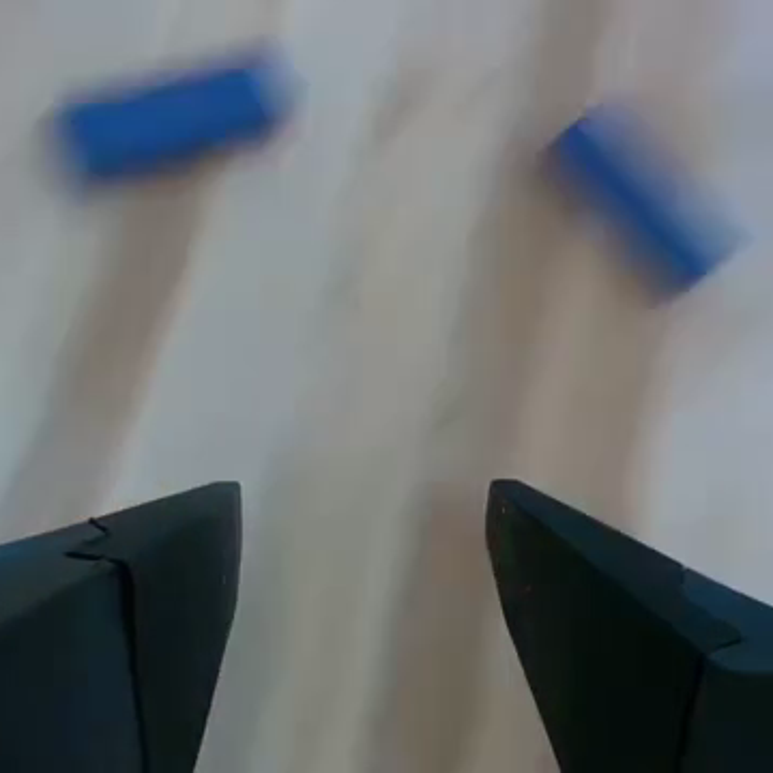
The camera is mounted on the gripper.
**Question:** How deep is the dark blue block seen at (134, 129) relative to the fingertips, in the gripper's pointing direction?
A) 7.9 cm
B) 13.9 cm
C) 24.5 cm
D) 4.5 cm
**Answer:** B

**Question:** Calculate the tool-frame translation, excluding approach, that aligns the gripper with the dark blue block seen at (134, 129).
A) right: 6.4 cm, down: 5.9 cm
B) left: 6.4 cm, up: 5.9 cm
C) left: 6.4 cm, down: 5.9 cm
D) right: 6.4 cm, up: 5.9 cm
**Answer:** B

